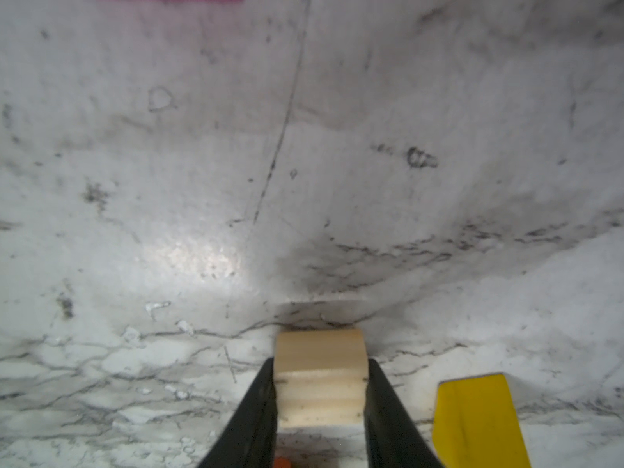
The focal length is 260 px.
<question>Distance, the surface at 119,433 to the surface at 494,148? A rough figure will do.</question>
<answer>7 inches</answer>
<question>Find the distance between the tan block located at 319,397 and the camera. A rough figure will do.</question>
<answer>3 inches</answer>
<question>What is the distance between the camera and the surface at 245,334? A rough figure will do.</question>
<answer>4 inches</answer>
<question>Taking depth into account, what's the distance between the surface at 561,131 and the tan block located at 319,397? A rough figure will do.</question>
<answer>4 inches</answer>
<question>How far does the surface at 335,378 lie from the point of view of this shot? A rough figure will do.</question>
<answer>3 inches</answer>
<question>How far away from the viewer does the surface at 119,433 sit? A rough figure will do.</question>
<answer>5 inches</answer>
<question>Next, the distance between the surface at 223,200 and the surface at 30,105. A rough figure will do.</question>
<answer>2 inches</answer>
